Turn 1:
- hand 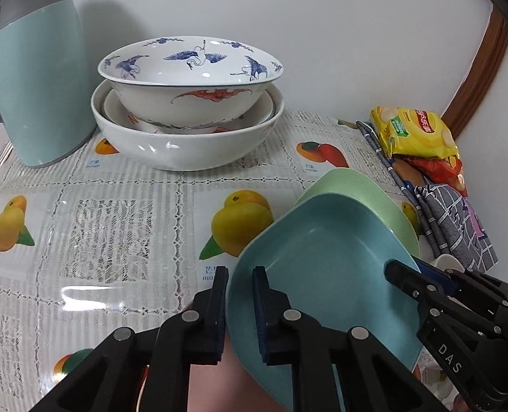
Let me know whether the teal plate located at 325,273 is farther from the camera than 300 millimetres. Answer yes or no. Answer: No
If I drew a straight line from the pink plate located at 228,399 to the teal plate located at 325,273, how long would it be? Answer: Around 110 millimetres
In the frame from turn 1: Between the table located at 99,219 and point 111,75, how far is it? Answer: Around 134 millimetres
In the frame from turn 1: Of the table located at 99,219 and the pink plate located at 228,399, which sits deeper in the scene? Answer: The table
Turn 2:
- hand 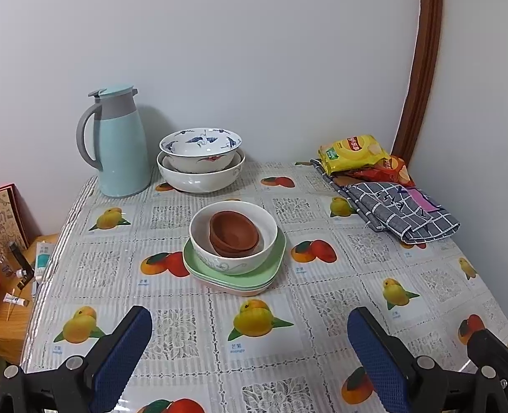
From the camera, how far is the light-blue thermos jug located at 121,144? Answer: Around 460 millimetres
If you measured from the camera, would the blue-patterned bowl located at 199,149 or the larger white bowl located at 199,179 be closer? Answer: The larger white bowl
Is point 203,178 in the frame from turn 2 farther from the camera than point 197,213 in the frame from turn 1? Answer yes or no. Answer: Yes
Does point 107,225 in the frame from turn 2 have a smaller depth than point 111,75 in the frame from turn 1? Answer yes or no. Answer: No
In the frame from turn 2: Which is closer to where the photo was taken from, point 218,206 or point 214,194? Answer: Point 218,206
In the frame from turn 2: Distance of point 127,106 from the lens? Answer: Around 444 millimetres
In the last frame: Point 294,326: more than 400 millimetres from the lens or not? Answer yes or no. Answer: No
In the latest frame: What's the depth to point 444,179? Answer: Around 633 millimetres
